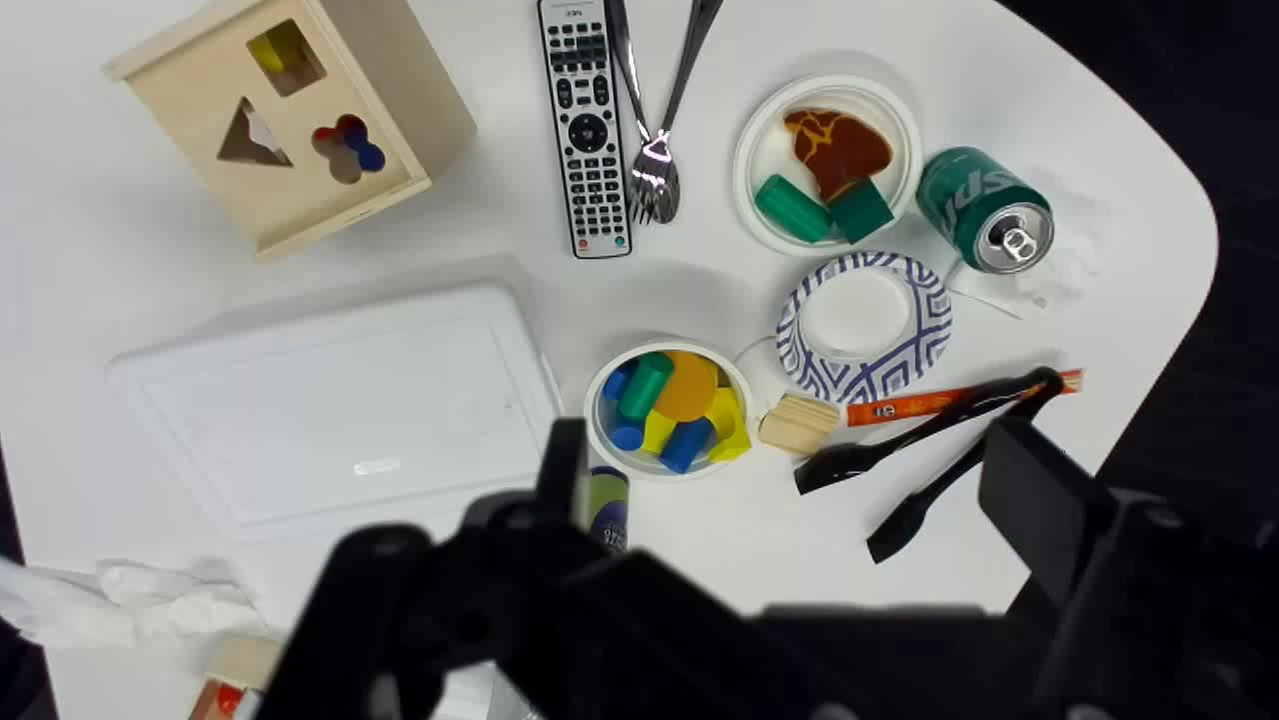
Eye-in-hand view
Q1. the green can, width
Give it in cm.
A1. 6.5 centimeters

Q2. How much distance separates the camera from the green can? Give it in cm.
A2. 51.0 centimeters

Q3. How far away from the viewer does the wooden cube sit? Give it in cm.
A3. 45.0 centimeters

